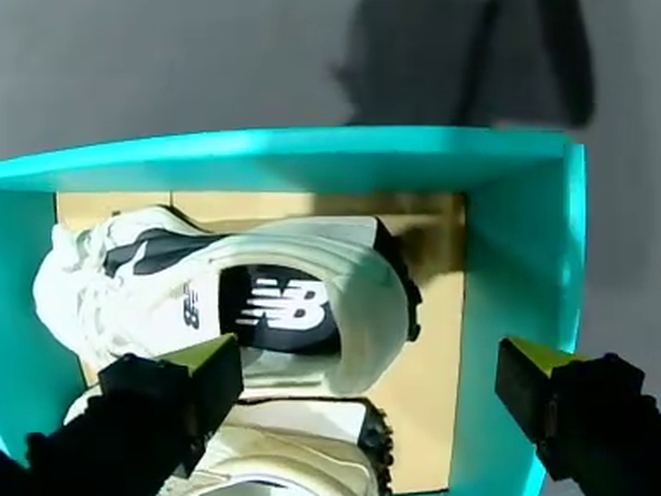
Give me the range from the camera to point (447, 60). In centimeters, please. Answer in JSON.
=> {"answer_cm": 22.5}
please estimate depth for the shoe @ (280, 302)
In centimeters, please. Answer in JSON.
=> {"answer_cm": 20.8}
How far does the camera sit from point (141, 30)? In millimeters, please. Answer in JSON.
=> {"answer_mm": 246}
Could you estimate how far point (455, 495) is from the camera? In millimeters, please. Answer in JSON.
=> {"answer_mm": 239}
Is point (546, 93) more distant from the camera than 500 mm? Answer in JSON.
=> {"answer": false}
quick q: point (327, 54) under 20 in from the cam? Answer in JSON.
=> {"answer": true}
